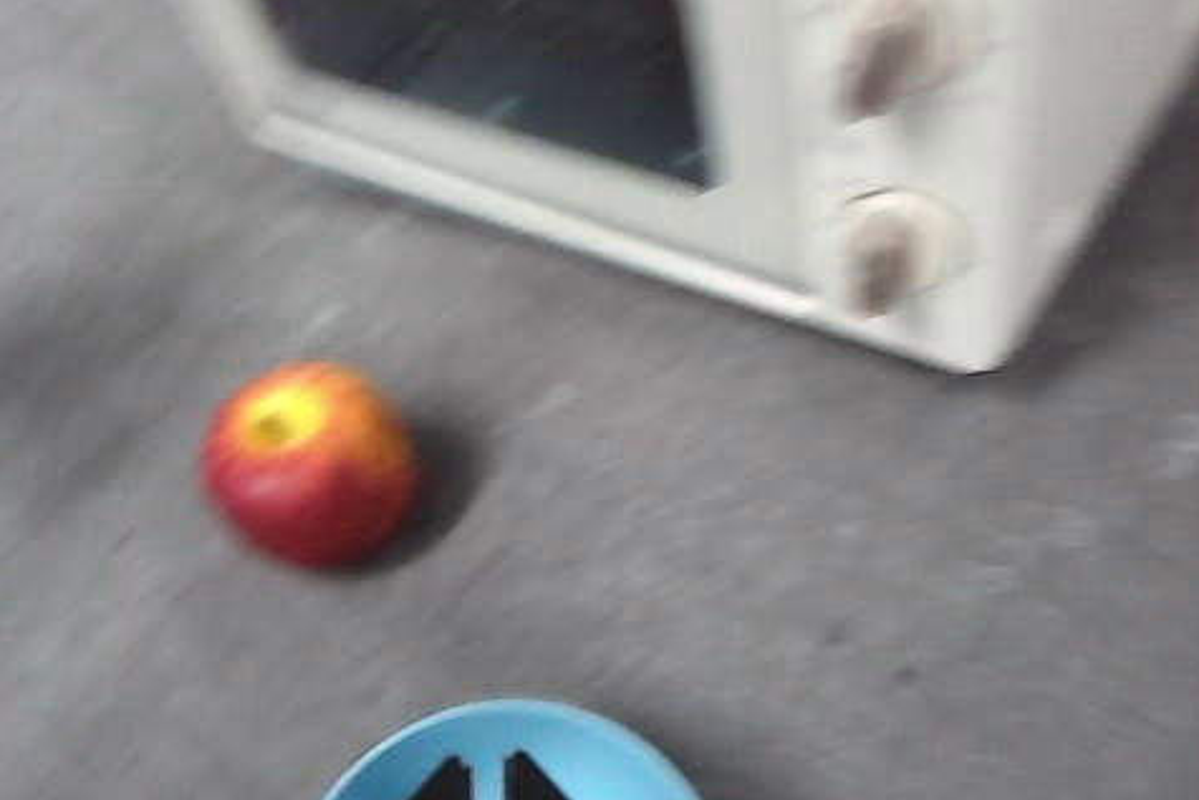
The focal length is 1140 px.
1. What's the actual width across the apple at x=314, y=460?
7.0 centimetres
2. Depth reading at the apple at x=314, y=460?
39.0 centimetres
